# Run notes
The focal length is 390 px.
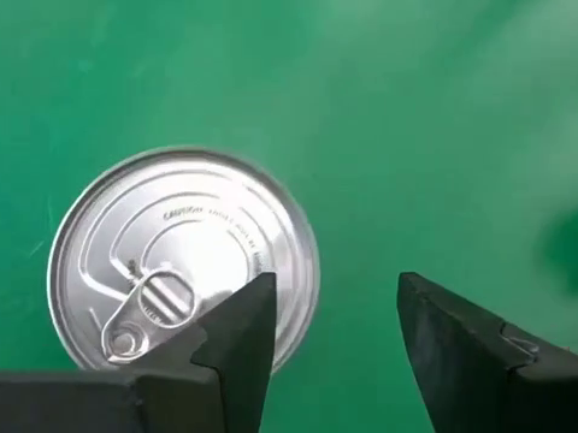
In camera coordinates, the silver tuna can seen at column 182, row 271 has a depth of 126 mm.
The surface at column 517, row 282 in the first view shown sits 212 mm from the camera.
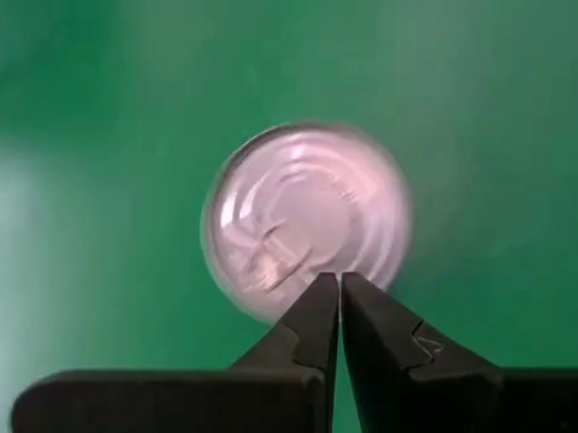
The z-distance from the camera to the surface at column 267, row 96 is 202 mm.
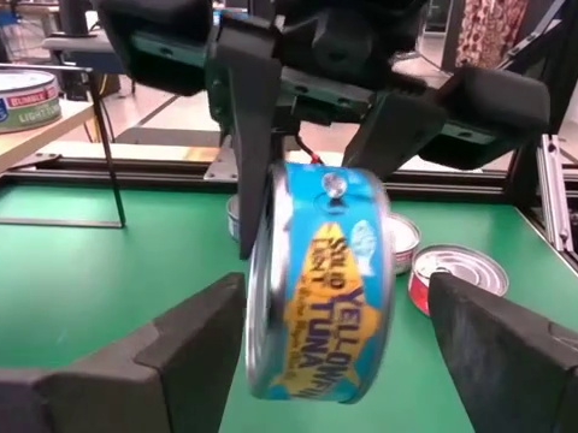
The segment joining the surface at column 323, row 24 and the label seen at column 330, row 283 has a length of 103 mm.
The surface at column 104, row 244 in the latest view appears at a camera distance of 438 mm.
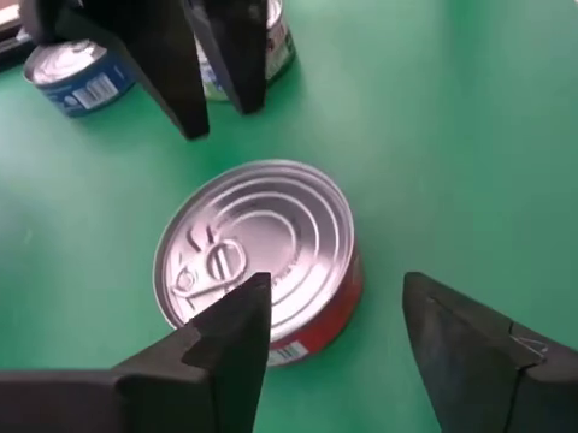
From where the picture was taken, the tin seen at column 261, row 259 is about 150 mm away.
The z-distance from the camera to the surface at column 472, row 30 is 237 mm.
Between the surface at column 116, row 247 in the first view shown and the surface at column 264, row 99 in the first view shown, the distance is 100 mm.
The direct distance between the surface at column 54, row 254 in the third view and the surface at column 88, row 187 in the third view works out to 158 mm.
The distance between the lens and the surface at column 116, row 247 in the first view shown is 123 mm.
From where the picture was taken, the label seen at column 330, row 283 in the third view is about 104 mm away.
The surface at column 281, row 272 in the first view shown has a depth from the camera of 134 mm.
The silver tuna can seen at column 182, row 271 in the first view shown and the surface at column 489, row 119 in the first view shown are 205 mm apart.
